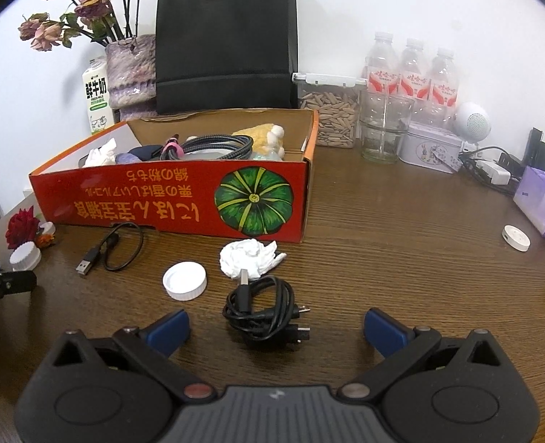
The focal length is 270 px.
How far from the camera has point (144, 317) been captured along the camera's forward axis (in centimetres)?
15.2

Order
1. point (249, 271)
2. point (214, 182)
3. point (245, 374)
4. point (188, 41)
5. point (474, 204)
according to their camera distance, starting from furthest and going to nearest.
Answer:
point (188, 41) > point (474, 204) > point (214, 182) > point (249, 271) > point (245, 374)

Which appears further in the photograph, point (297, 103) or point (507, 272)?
point (297, 103)

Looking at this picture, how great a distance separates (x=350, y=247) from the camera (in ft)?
0.694

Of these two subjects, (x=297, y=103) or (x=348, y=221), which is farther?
(x=297, y=103)

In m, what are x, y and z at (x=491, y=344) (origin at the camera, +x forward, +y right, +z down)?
(0.061, 0.074, 0.039)

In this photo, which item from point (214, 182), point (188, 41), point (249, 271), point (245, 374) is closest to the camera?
point (245, 374)

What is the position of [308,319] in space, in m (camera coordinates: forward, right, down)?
(0.153, 0.022, 0.059)

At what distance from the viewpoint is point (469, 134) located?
1.282ft

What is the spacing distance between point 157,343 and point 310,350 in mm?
83

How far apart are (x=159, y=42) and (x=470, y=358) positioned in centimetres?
56.4

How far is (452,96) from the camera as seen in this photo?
0.374m

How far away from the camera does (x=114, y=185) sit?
20.5 cm

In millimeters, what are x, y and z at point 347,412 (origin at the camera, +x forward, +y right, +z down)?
(44, 16, 39)

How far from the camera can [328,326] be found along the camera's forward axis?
148mm

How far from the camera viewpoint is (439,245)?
211 millimetres

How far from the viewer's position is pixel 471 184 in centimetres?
34.4

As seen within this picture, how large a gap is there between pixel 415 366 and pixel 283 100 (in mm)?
417

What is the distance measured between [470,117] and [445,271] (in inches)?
14.91

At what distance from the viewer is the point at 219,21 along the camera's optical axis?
0.353m

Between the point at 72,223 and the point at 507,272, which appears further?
the point at 72,223

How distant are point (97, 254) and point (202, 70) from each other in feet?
1.172

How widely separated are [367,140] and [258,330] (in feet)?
1.156
